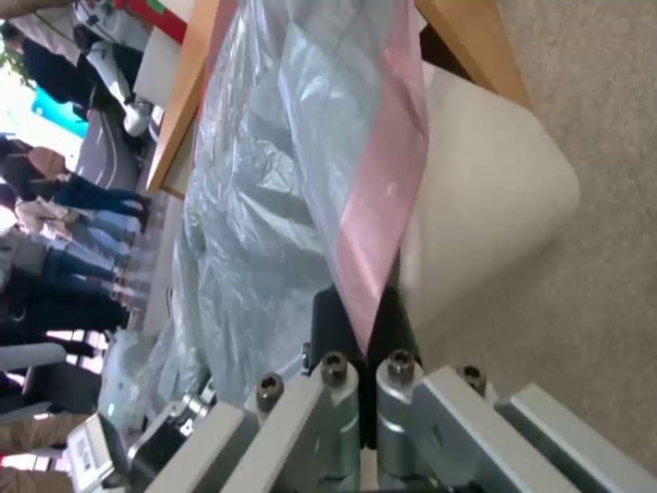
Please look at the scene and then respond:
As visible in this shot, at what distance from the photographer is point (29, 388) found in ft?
5.321

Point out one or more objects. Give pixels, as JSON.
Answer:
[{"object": "pink band", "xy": [383, 226]}]

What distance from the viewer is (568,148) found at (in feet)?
1.474

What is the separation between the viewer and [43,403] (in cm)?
164.9
